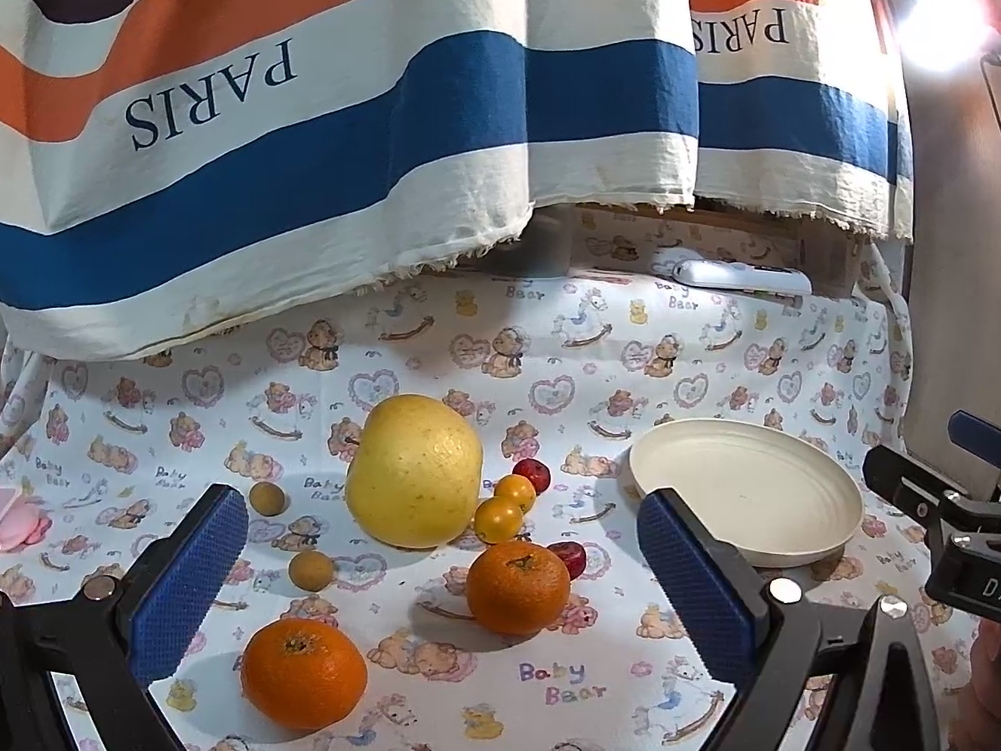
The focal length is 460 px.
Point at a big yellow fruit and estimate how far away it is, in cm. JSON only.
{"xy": [413, 478], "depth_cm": 22.7}
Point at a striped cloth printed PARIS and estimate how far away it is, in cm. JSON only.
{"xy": [191, 93], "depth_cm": 24.2}
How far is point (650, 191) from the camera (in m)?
0.252
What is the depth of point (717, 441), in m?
0.348
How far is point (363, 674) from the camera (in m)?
0.149
